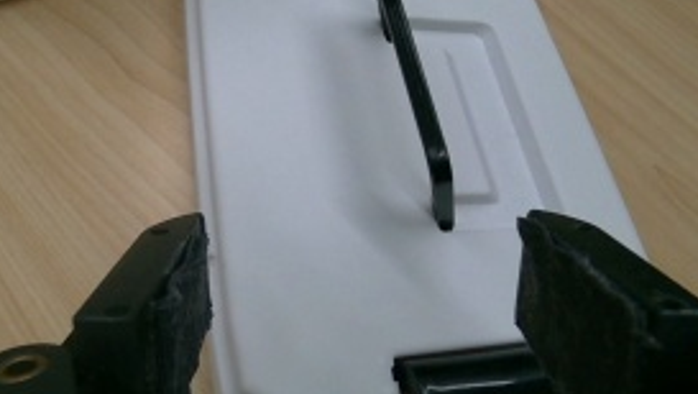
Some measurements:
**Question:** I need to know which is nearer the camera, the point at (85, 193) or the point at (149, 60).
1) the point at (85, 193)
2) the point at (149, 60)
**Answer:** 1)

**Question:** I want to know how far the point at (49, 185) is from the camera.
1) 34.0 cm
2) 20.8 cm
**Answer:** 2)

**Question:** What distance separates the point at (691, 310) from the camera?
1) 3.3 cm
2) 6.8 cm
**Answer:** 2)

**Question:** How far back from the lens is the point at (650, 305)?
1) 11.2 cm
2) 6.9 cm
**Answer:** 2)

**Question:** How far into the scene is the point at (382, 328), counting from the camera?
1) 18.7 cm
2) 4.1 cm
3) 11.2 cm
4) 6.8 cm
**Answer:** 1)

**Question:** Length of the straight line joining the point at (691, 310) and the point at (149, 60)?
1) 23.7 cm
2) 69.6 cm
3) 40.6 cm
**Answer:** 1)

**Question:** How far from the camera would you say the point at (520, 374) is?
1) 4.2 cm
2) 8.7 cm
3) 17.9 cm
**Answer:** 3)

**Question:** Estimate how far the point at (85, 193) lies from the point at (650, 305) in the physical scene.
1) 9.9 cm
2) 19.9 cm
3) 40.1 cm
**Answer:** 2)

